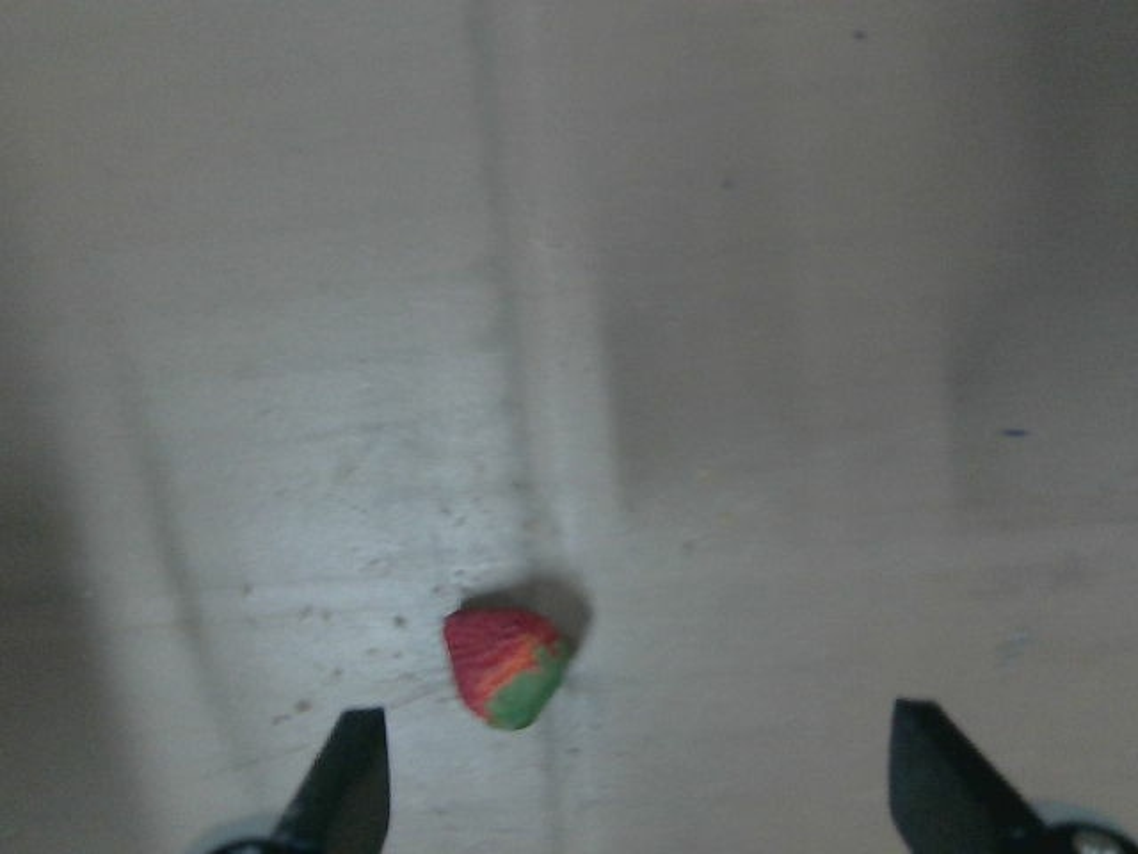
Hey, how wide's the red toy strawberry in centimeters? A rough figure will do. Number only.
3
